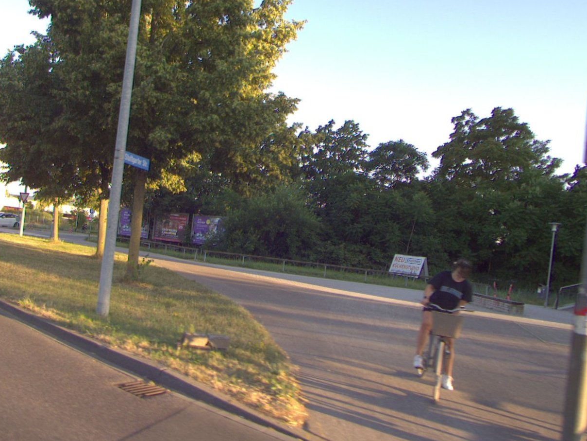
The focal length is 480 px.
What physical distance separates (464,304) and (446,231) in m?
37.3

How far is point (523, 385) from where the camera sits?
7.36m

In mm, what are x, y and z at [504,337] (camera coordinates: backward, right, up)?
(-12268, 5086, -2748)

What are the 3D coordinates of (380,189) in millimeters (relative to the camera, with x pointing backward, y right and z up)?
(-43037, 7418, 2536)

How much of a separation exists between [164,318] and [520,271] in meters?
39.8

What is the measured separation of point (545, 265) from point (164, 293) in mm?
37218

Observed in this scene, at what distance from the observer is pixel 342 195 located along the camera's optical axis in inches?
1741

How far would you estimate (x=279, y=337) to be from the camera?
8.55 meters

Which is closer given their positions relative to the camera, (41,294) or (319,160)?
(41,294)

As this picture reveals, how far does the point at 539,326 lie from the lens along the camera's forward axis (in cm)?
1605

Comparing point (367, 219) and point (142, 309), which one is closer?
point (142, 309)

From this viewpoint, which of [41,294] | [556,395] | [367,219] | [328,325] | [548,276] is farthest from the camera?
[548,276]

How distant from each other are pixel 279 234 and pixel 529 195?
20.2 m

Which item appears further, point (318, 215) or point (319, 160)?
point (319, 160)

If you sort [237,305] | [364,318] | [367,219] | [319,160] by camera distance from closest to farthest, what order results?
1. [237,305]
2. [364,318]
3. [367,219]
4. [319,160]

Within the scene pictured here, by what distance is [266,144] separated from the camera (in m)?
12.5

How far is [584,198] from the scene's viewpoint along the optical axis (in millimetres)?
39735

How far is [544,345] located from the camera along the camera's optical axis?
11570 mm

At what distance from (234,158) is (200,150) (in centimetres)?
229

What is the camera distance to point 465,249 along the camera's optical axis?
140ft

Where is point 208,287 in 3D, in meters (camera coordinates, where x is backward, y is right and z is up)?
(-15.53, -2.83, -2.12)

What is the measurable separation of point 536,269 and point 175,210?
30924mm

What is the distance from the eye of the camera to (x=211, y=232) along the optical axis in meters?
38.6
